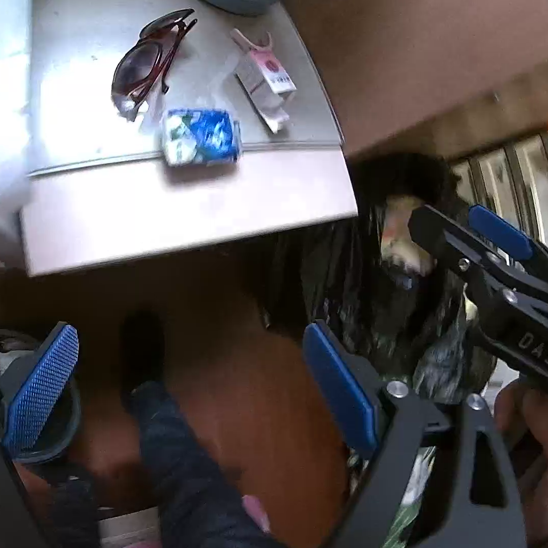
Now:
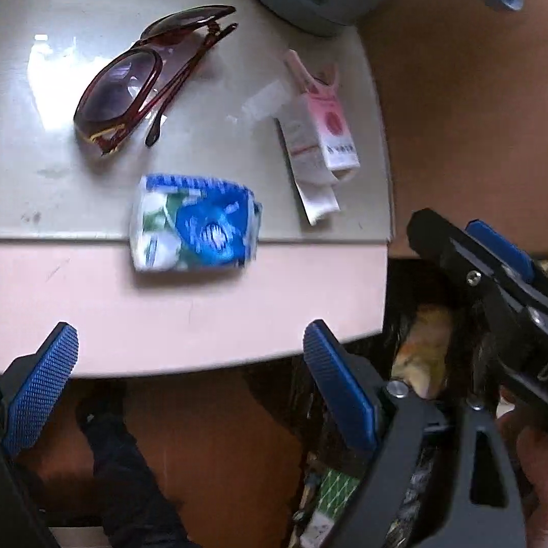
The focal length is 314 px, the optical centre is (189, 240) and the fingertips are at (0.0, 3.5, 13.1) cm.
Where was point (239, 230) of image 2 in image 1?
[228, 136]
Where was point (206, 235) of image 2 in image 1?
[209, 139]
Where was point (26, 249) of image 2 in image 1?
[95, 171]
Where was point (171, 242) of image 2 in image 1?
[190, 143]
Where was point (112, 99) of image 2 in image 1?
[133, 73]
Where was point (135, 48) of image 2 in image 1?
[140, 42]
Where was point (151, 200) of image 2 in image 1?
[172, 121]
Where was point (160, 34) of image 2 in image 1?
[151, 33]
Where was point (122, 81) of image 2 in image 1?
[139, 61]
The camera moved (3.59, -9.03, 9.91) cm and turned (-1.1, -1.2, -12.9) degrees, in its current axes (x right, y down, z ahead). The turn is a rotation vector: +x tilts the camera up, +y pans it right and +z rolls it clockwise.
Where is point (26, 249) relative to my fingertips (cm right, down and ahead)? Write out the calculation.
In image 1: (95, 171)
Lens distortion: too large to triangulate
Depth by eye ≈ 17.3 cm
Right of the camera ≈ -10.0 cm
Down from the camera ≈ 0.6 cm
Offset = (right, down, depth) - fingertips = (-10.0, 0.6, 17.3) - (0.0, 3.5, 13.1) = (-10.0, -2.9, 4.2) cm
If I closed now, would that point be between the fingertips? no
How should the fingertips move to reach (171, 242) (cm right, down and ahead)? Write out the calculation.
In image 1: (190, 143)
Lens distortion: small
Without the rotation = (190, 143) rotated by (1.1, 1.2, 12.9) degrees = (219, 140)
Disparity in y = 140 - 242 = -102 px
Pixels from centre = 140 - 240 = -100 px
Depth = (focal length * move down - pixels from centre * move ahead) / disparity = (314 * (-9.03) - (-100) * 9.91) / (-102) = (-2835.42 - (-991)) / (-102) = -1844.42 / (-102) = 18.1 cm
Right of the camera = (x - centre x) * depth / focal length = (171 - 189) * 18.1 / 314 = -1.0 cm
Down from the camera = (y - centre y) * depth / focal length = (242 - 240) * 18.1 / 314 = 0.1 cm
Offset = (right, down, depth) - fingertips = (-1.0, 0.1, 18.1) - (0.0, 3.5, 13.1) = (-1.0, -3.4, 5.0) cm
If I closed now, would that point be between the fingertips? no
